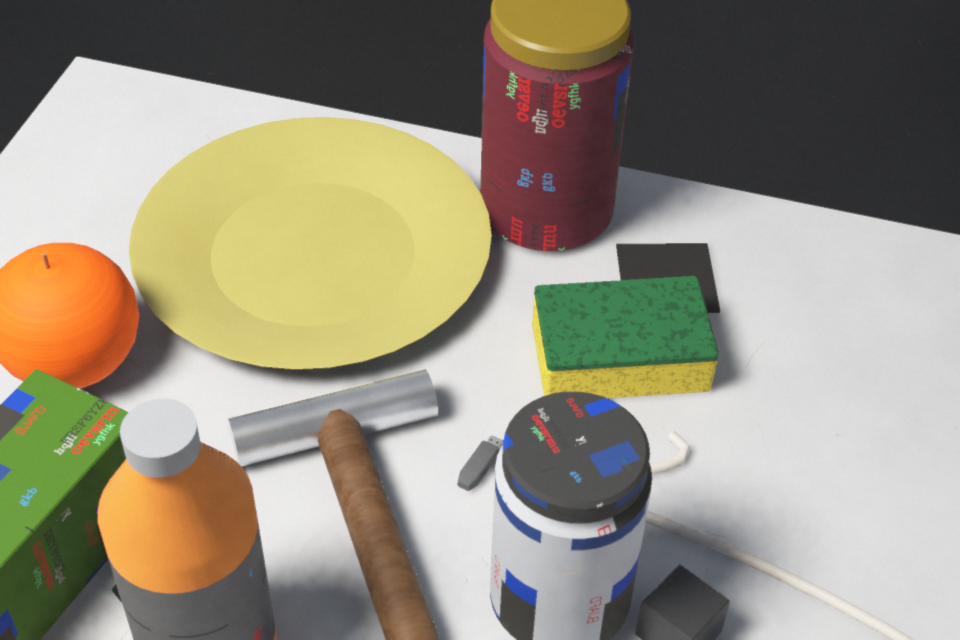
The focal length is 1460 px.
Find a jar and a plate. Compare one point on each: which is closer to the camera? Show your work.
Jar: pixel (568, 518), depth ≈ 62.2 cm
Plate: pixel (309, 242), depth ≈ 89.0 cm
Depths: 62.2 < 89.0
Closer: jar
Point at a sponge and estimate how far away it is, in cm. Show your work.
Position in the image: (624, 337)
Edges: (535, 343), (712, 333)
Size in pixels = √((712 − 535)² + (343 − 333)²) = 177 px
Real size ≈ 9.8 cm
Distance = focal length × real size / size in pixels = 1460 × 9.8 / 177 = 80.8 cm
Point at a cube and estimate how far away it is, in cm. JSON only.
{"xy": [682, 609], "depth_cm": 69.0}
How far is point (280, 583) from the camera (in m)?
0.73
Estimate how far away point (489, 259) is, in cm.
88.9
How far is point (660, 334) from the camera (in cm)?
80.5
